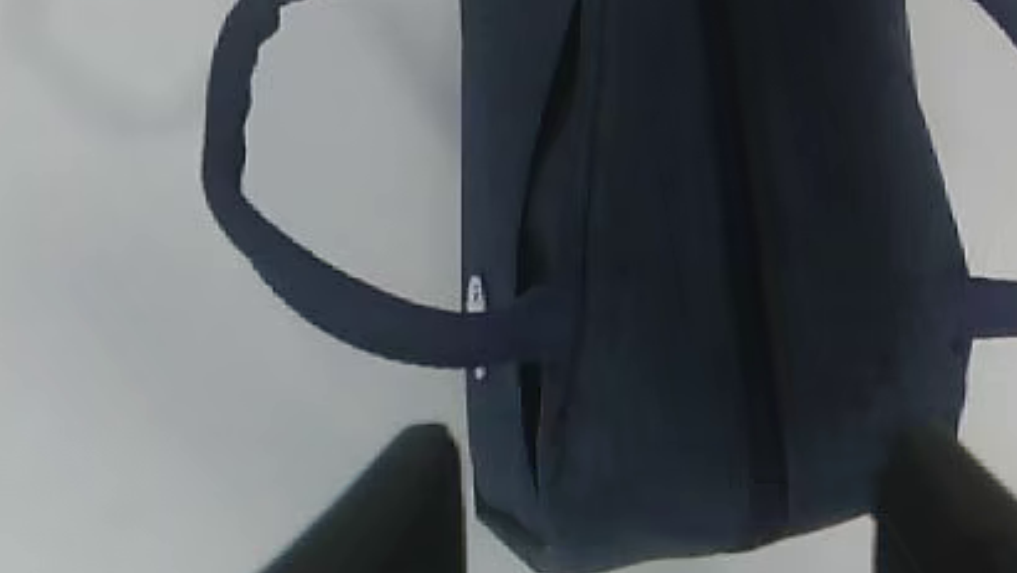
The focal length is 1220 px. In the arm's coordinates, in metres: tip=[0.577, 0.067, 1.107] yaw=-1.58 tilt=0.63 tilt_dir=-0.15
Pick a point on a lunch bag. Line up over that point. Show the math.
Lunch bag: pixel (700, 130)
Going straight down, the gripper lands at: (575, 503)
Gap right in the picture ≈ 0.030 m
Gap up in the picture ≈ 0.097 m
Picture right, in the arm's axes = (cos(yaw), sin(yaw)) = (cos(-1.58), sin(-1.58)) = (-0.009, -1.000)
Picture up, in the arm's axes = (-sin(yaw), cos(yaw)) = (1.000, -0.009)
Move = gap right × picture right + gap up × picture up = 0.030 × (-0.009, -1.000) + 0.097 × (1.000, -0.009) = (0.097, -0.031) m
New position = tip + move = (0.577, 0.067) + (0.097, -0.031) = (0.674, 0.036) m
Distance to move = √(0.097² + (-0.031)²) = 0.102 m
Lined up already (within 0.02 m)? 0.102 ≥ 0.02, so no
